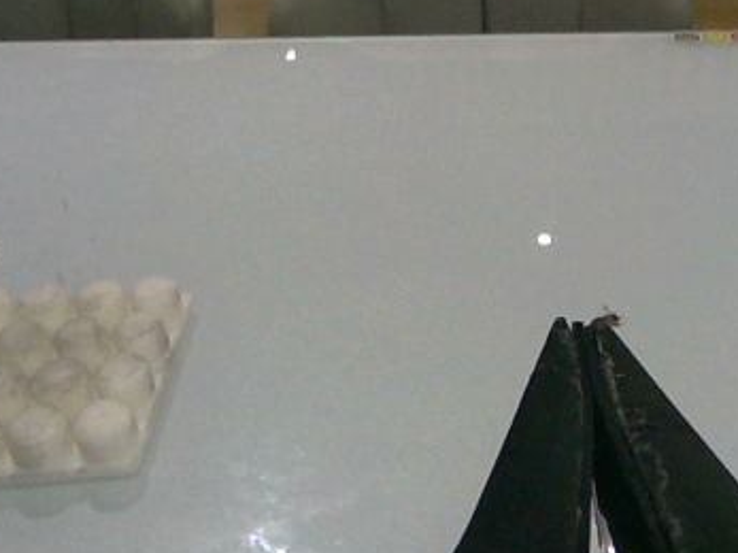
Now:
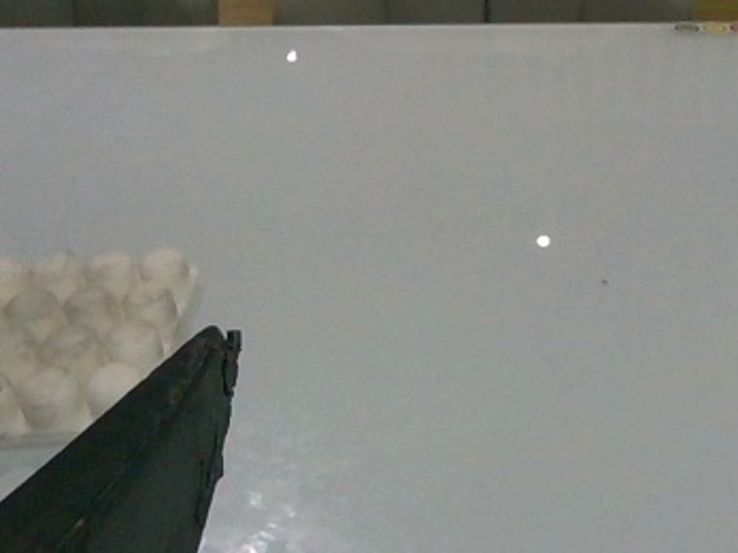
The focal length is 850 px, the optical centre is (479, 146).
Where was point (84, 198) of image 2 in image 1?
[75, 221]
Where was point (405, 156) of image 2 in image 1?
[401, 174]
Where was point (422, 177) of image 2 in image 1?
[418, 196]
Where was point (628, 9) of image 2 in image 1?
[627, 17]
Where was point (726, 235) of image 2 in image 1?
[727, 255]
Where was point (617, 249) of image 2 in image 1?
[617, 272]
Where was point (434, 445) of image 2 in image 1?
[431, 482]
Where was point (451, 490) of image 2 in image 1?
[448, 530]
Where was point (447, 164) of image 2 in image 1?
[444, 183]
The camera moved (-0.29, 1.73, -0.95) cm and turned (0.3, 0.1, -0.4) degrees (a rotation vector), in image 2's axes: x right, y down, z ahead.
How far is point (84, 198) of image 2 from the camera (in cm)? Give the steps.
Same point in image 1: (75, 221)
Lens distortion: small
With the camera's turn undone = (75, 221) rotated by (-0.3, -0.1, 0.4) degrees = (72, 223)
Disparity in y = 223 − 198 = 25 px
Pixels from centre = 223 − 146 = 77 px
Depth = (focal length × move down − pixels from centre × move ahead) / disparity = (850 × 1.73 − 77 × (-0.95)) / 25 = (1470.5 − (-73.15)) / 25 = 1543.65 / 25 = 61.7 cm
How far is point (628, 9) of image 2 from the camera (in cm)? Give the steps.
Same point in image 1: (627, 17)
Lens distortion: small
With the camera's turn undone = (627, 17) rotated by (-0.3, -0.1, 0.4) degrees = (626, 23)
Disparity in y = 23 − 9 = 14 px
Pixels from centre = 23 − 146 = -123 px
Depth = (focal length × move down − pixels from centre × move ahead) / disparity = (850 × 1.73 − (-123) × (-0.95)) / 14 = (1470.5 − 116.85) / 14 = 1353.65 / 14 = 96.7 cm
